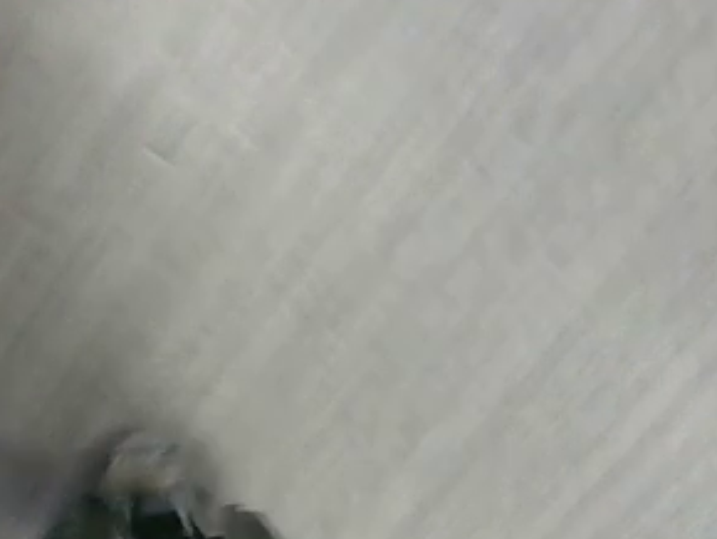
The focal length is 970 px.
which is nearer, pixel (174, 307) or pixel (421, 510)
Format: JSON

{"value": "pixel (174, 307)"}

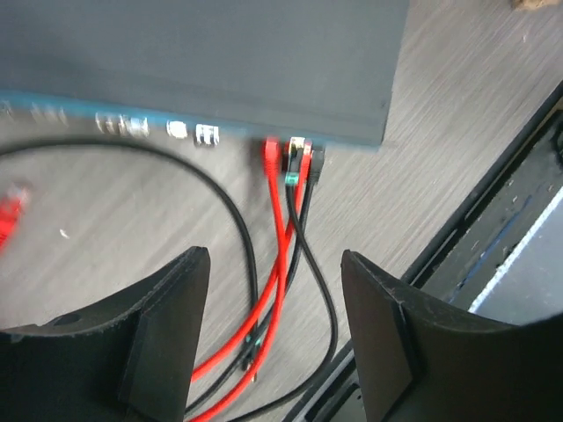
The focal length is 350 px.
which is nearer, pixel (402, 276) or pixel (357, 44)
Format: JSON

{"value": "pixel (357, 44)"}

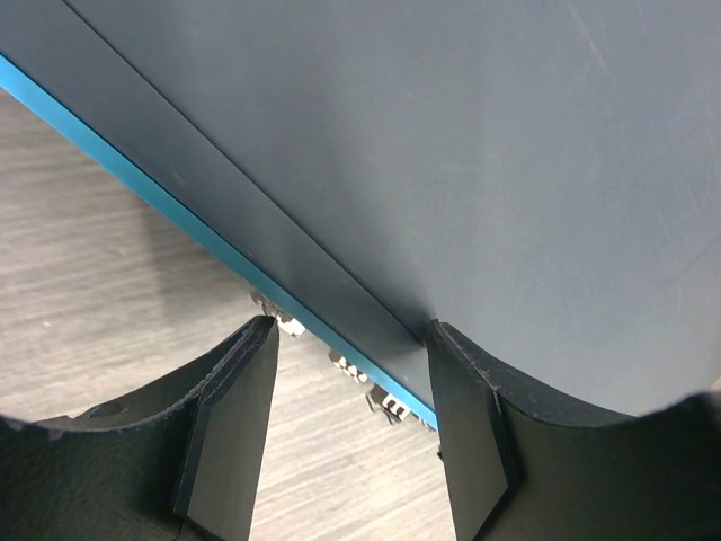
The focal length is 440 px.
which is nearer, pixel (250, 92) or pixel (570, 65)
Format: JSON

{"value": "pixel (250, 92)"}

